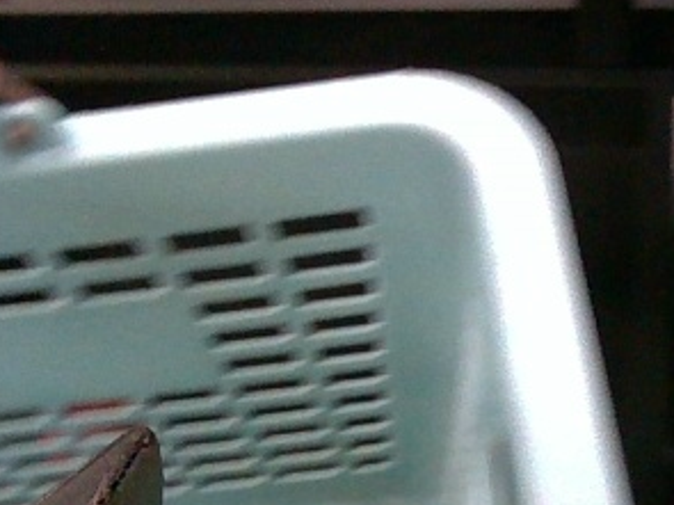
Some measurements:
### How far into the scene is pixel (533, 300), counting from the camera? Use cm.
18.8 centimetres

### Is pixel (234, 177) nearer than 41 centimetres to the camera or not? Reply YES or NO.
YES

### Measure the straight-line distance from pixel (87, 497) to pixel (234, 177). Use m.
0.143 metres

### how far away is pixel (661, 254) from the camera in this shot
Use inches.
26.8 inches

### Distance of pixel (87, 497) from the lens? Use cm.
8.8 centimetres

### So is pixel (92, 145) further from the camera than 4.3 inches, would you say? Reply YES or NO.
YES

